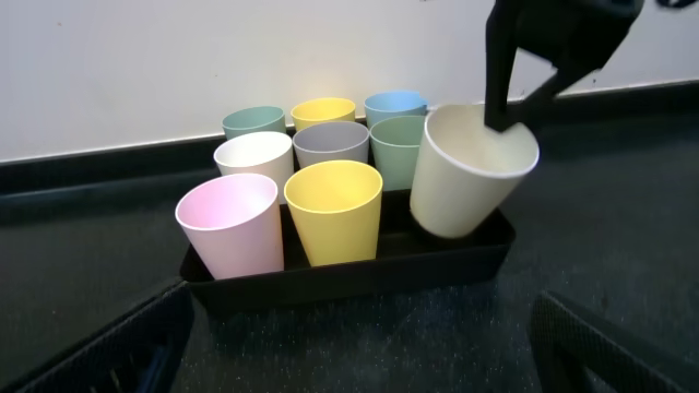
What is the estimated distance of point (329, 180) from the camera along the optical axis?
30.1cm

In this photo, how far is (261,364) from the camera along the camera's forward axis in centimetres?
24.6

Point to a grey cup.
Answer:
(331, 147)

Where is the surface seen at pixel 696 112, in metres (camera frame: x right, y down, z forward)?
(0.528, -0.126, 0.524)

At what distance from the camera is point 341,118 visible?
38.3 centimetres

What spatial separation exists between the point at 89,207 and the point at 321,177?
336 millimetres

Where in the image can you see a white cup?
[253, 157]

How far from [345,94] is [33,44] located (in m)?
0.372

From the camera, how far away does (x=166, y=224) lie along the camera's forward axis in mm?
399

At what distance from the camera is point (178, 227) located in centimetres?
39.2

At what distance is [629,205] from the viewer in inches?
13.95

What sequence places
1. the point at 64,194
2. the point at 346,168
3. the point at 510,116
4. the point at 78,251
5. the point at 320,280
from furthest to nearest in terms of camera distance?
the point at 64,194
the point at 78,251
the point at 346,168
the point at 320,280
the point at 510,116

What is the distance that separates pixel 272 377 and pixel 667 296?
0.972 ft

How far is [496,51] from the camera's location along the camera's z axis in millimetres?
205

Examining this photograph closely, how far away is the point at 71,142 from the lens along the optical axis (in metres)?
0.469

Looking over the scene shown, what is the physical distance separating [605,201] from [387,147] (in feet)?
0.789

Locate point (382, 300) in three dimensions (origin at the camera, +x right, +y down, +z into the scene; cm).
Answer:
(3.3, 8.3, 28.3)

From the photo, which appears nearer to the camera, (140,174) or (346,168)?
(346,168)

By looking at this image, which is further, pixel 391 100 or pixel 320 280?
pixel 391 100

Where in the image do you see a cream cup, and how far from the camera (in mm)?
[470, 175], 220 mm

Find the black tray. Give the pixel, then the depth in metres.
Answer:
[360, 278], 0.270 metres

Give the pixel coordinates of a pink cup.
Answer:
(229, 224)

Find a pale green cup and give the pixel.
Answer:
(399, 142)
